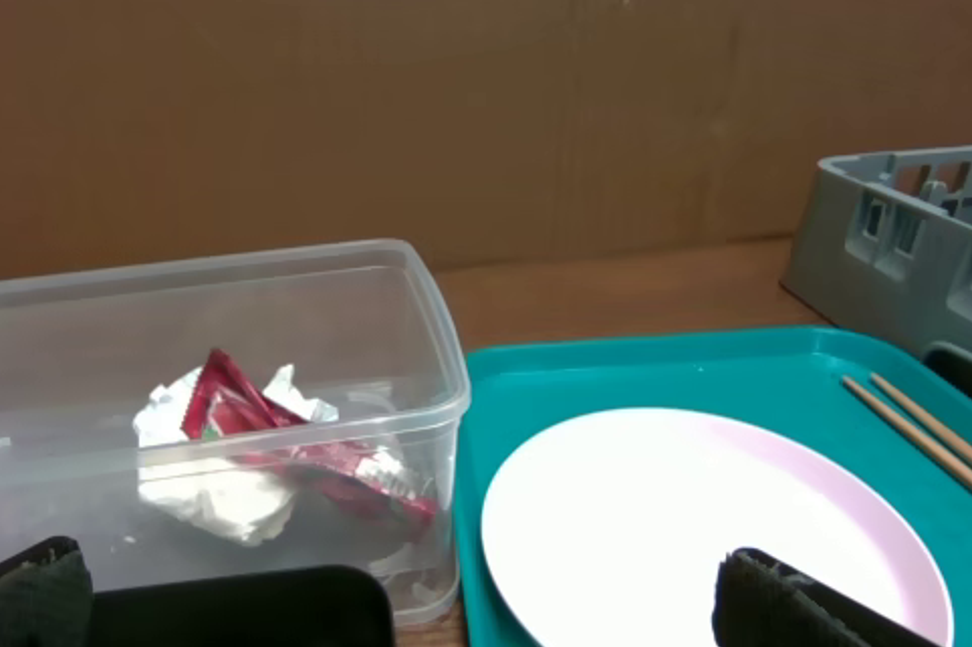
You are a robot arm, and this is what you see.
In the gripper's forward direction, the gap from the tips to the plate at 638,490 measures 19.7 cm.
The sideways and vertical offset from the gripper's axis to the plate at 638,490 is 12.0 cm right and 14.4 cm down.
